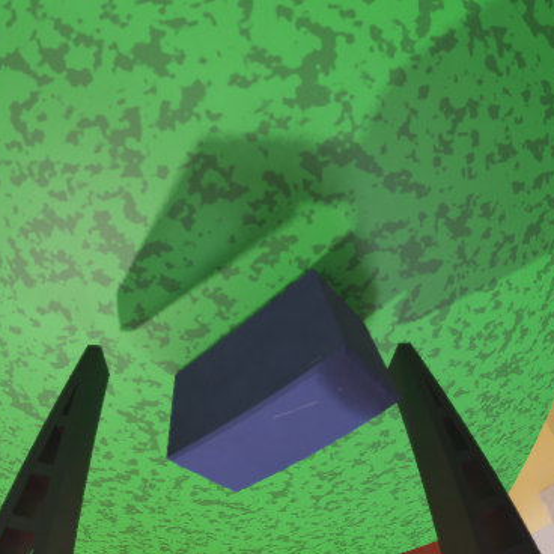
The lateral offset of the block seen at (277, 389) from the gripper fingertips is 4 mm right.
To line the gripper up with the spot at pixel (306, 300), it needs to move 15 mm right.
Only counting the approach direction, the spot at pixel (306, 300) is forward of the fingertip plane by 6 mm.
